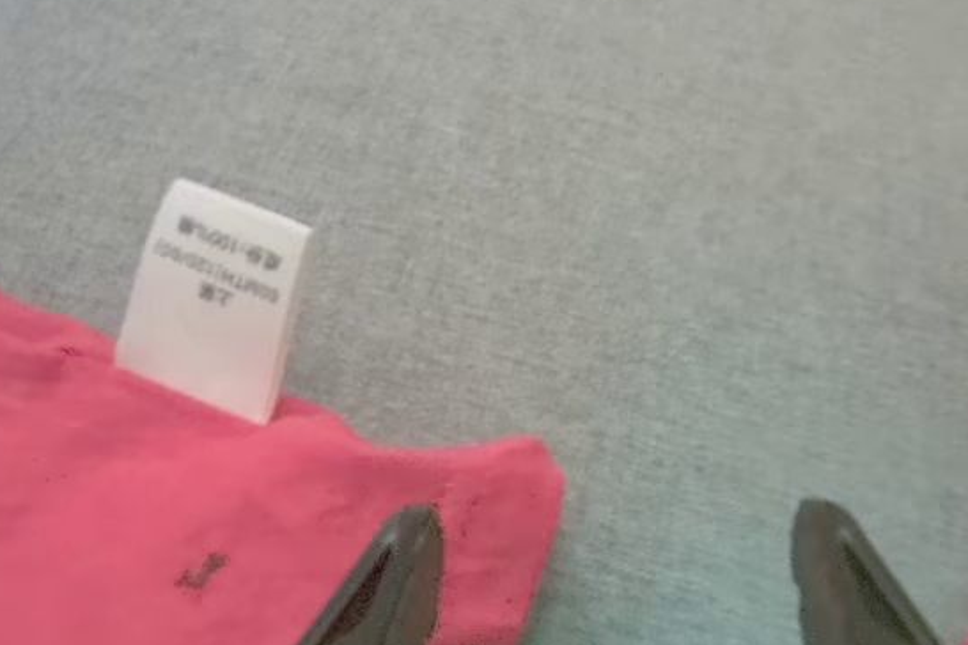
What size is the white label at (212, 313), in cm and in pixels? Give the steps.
True size ≈ 3.1 cm
Edge pixels: (189, 395), (244, 201)
Size in the image = √((244 - 189)² + (395 - 201)²) = 202 px
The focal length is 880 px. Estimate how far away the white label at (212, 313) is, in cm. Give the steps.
Depth = focal length · true size / size in the image = 880 · 3.1 / 202 = 13.5 cm
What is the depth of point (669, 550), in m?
0.146
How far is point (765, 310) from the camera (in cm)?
17.4
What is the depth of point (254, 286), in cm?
13.2
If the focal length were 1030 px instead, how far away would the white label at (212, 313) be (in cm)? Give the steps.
Depth = focal length · true size / size in the image = 1030 · 3.1 / 202 = 15.8 cm
